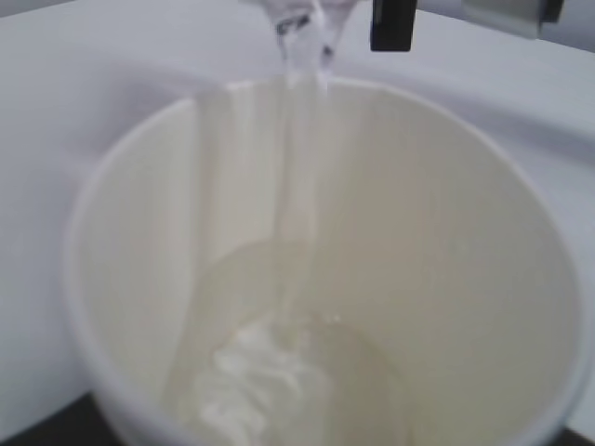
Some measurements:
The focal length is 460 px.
I need to know which is nearer the camera, pixel 67,88 or pixel 570,72.
Pixel 67,88 is nearer.
